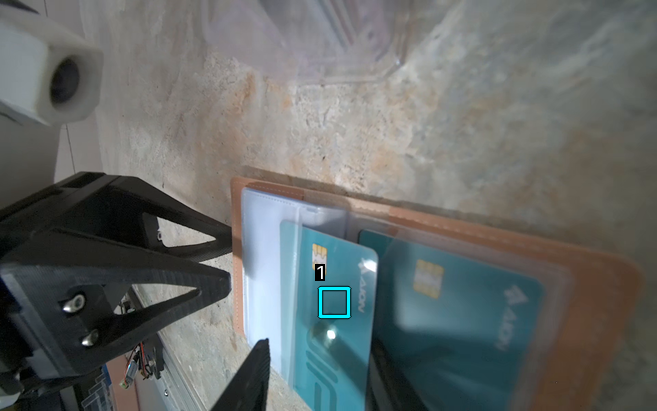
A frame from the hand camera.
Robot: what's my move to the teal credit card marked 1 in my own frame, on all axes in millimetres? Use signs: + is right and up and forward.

8, 15, 11

